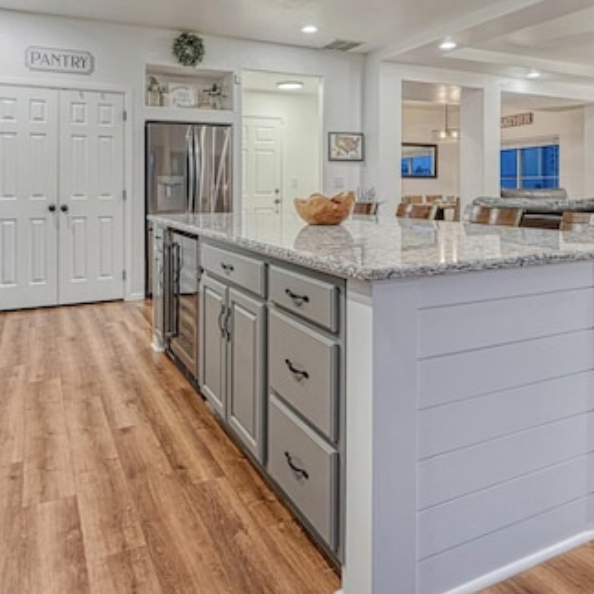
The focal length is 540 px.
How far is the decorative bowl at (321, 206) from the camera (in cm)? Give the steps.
Endpoints: (294, 206), (355, 202)
True size ~ 29.5 cm
Size in the image = sqrt((355 - 294)**2 + (206 - 202)**2) = 61 px
Distance = focal length * true size / size in the image = 540 * 29.5 / 61 = 261.1 cm
